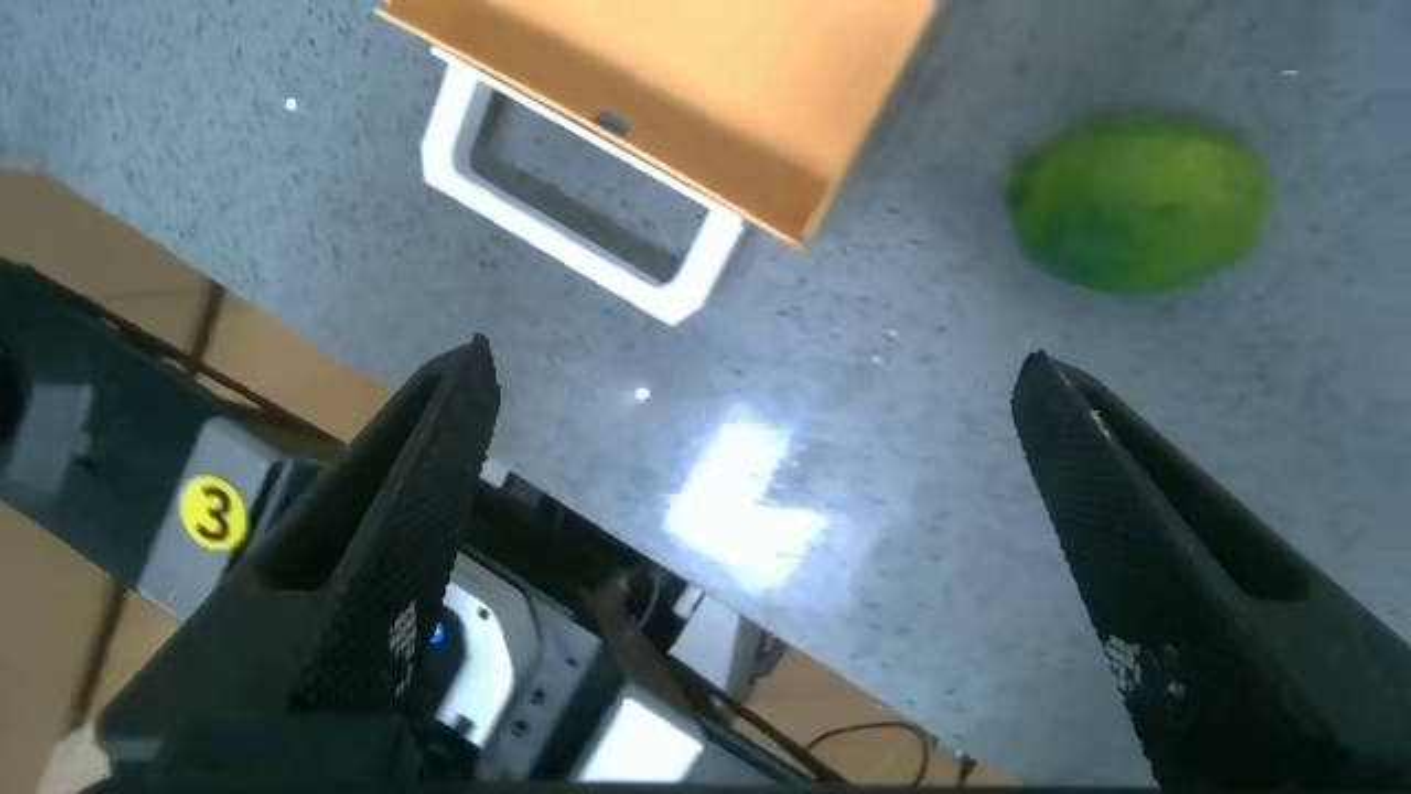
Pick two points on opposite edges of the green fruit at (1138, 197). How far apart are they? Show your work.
Actual size: about 6.1 cm
Edge pixels: (1138, 113), (1138, 294)
Size in the image = 294 - 113 = 181 px
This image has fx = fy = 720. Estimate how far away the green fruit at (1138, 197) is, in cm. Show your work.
Depth = focal length * actual size / size in the image = 720 * 6.1 / 181 = 24.3 cm
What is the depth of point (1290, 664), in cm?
6.5
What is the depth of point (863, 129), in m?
0.303
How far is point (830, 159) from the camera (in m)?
0.310
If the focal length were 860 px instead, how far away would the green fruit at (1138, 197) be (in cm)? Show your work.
Depth = focal length * actual size / size in the image = 860 * 6.1 / 181 = 29.0 cm
